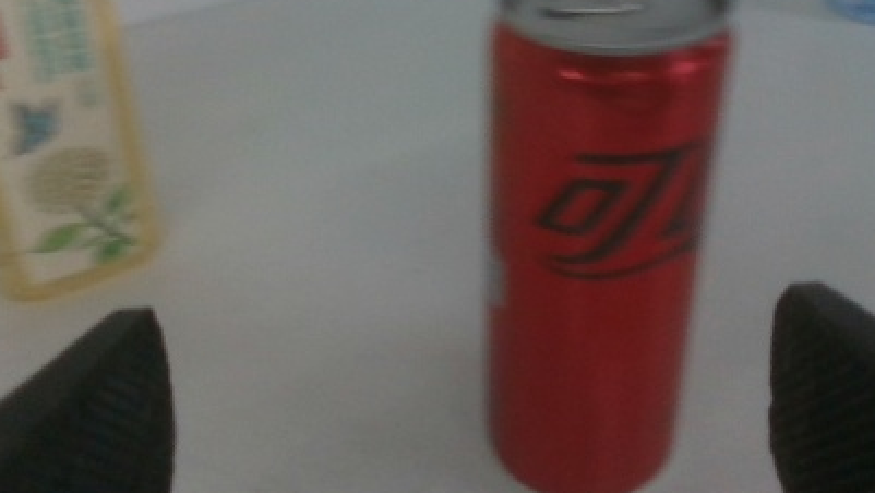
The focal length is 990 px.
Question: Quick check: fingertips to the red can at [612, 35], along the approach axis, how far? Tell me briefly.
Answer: Estimated 0.104 metres.

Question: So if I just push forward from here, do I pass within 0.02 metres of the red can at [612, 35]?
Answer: no

